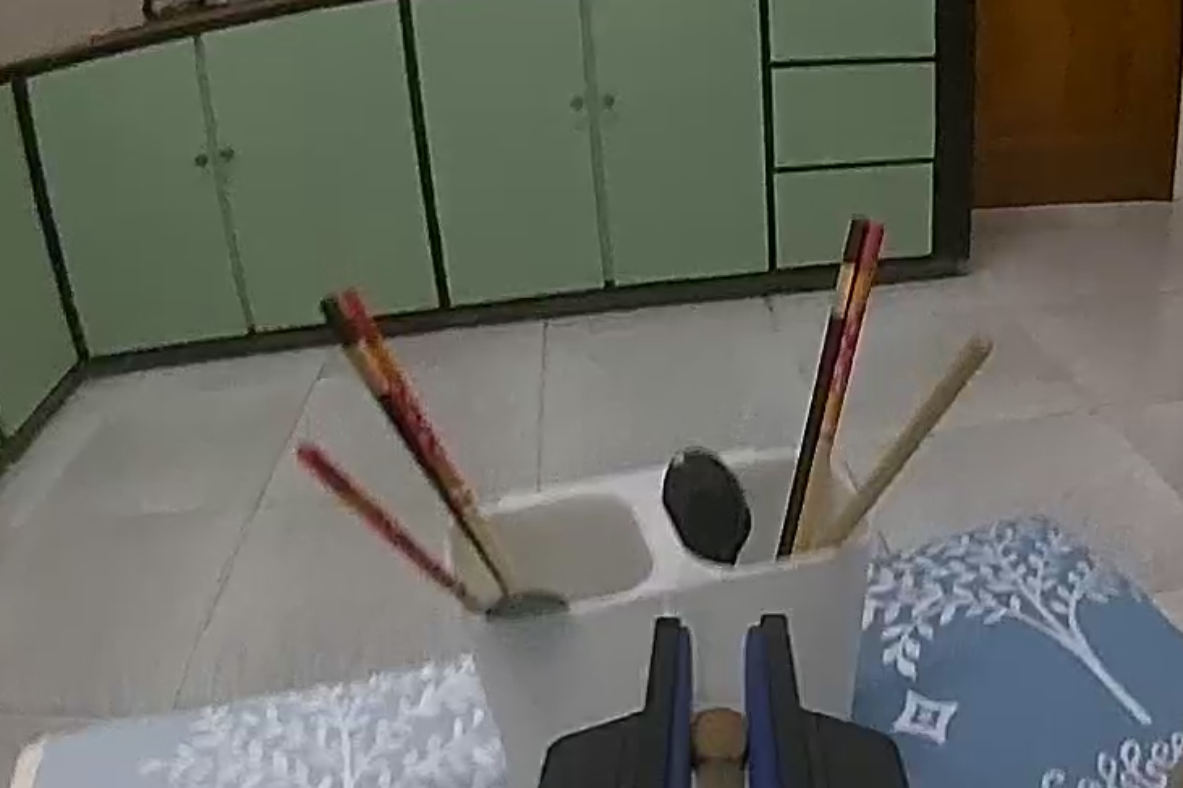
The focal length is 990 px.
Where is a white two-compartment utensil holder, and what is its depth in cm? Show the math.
Location: (594, 541)
Opposite edges: (475, 658), (866, 558)
Size in pixels = sqrt((866 - 475)^2 + (658 - 558)^2) = 404 px
Actual size ≈ 14.1 cm
Distance = focal length * actual size / size in pixels = 990 * 14.1 / 404 = 34.6 cm
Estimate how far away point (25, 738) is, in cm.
103.8
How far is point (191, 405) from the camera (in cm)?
192.6
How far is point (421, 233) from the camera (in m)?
2.080
